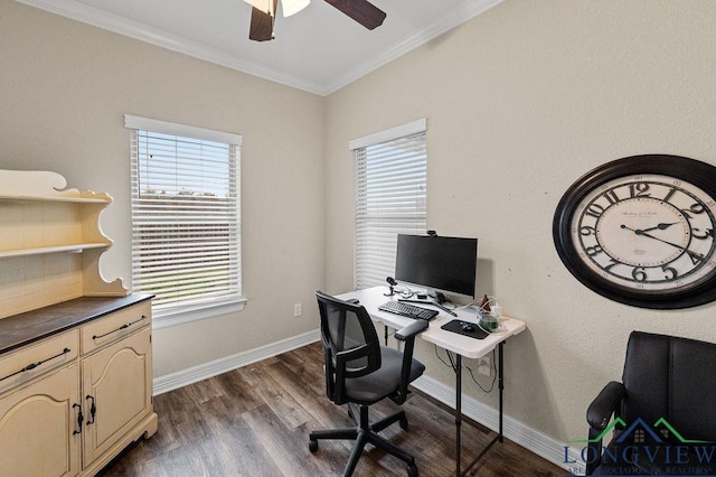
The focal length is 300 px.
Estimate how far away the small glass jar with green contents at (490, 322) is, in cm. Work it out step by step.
Edges: (478, 323), (500, 323)
Actual size ~ 12.3 cm
Size in pixels = 500 - 478 = 22 px
Depth = focal length * actual size / size in pixels = 300 * 12.3 / 22 = 167.7 cm
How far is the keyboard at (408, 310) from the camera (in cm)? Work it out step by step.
Edges: (382, 304), (435, 316)
Actual size ~ 36.2 cm
Size in pixels = sqrt((435 - 382)**2 + (316 - 304)**2) = 54 px
Depth = focal length * actual size / size in pixels = 300 * 36.2 / 54 = 201.1 cm
